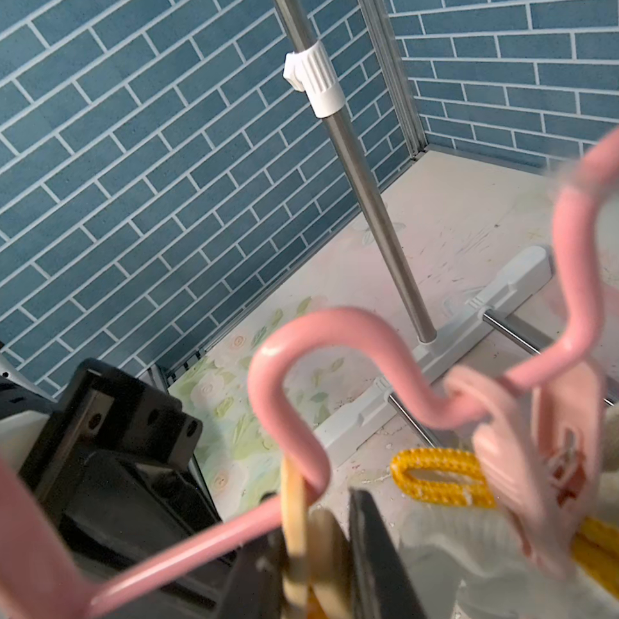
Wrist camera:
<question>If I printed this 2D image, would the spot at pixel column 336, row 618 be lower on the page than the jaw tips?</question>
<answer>yes</answer>
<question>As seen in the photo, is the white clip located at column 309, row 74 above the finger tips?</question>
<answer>yes</answer>
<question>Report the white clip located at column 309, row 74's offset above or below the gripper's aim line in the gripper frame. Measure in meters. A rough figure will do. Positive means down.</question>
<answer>-0.06</answer>
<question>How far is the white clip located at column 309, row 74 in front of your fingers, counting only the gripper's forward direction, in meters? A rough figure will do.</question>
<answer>0.31</answer>
